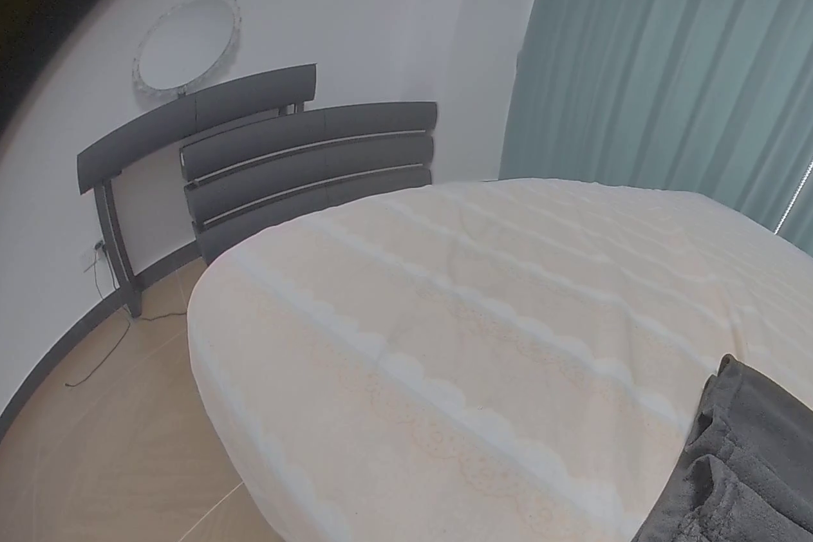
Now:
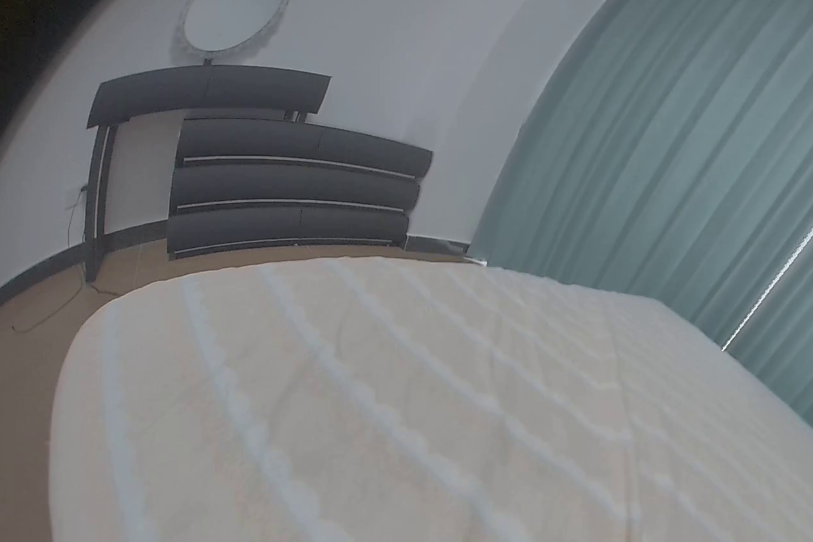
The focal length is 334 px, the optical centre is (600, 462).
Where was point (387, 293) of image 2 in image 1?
[483, 201]
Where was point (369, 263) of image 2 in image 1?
[453, 185]
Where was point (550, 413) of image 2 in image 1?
[650, 267]
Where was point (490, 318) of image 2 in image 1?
[572, 211]
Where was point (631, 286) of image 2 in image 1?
[669, 187]
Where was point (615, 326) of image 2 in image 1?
[673, 214]
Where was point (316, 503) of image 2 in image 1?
[511, 310]
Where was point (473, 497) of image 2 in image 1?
[620, 307]
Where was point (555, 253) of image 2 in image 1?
[584, 170]
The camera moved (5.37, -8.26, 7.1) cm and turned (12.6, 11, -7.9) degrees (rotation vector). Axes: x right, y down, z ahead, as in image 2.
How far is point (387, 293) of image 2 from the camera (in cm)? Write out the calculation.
Same point in image 1: (483, 201)
Lens distortion: too large to triangulate
Depth ≈ 28.7 cm
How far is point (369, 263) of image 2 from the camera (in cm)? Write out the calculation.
Same point in image 1: (453, 185)
Lens distortion: too large to triangulate
Depth ≈ 30.4 cm
